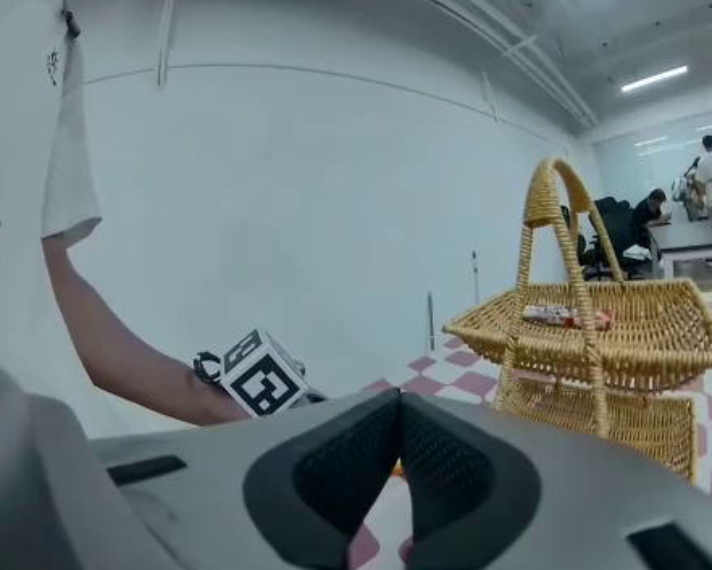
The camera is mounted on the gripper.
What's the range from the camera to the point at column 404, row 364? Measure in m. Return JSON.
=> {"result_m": 1.33}
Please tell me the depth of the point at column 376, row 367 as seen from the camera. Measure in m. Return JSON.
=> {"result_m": 1.26}
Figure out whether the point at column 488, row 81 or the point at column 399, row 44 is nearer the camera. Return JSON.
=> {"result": "point at column 399, row 44"}
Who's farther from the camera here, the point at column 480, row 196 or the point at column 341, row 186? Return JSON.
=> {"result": "point at column 480, row 196"}
